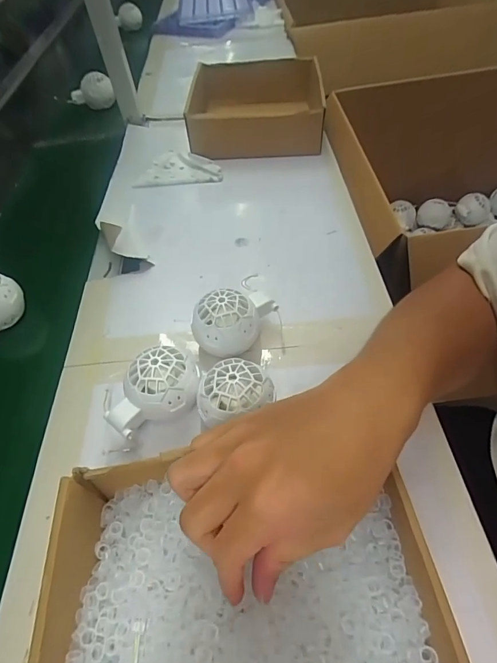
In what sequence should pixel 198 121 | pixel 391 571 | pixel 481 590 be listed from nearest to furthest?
pixel 391 571 < pixel 481 590 < pixel 198 121

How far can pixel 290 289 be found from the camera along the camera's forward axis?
17.64 inches

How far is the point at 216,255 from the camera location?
0.479 meters

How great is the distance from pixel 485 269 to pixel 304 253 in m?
0.202

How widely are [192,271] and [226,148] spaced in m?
0.251

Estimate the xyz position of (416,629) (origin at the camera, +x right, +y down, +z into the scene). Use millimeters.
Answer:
(89, 158, 216)

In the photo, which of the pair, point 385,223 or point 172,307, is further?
point 385,223

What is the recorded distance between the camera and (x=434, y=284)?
37.0 cm

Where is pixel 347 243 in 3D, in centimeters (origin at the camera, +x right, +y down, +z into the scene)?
(11.9, -10.7, 48.3)

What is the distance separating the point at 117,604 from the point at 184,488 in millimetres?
79

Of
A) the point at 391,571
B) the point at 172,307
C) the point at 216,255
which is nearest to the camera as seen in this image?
the point at 391,571

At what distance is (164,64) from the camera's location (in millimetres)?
899

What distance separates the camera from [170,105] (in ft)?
2.808

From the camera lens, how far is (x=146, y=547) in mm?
253

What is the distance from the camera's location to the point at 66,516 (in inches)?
9.61

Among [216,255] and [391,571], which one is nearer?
[391,571]

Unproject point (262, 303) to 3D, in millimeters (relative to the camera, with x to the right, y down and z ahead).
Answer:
(13, -27, 384)

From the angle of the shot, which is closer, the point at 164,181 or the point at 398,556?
the point at 398,556

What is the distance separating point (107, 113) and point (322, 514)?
30.71 inches

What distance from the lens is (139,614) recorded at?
232 millimetres

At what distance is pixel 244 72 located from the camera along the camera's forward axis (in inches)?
26.22

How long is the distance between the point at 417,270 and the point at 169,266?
281 mm

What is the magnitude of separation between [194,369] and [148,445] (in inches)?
3.01
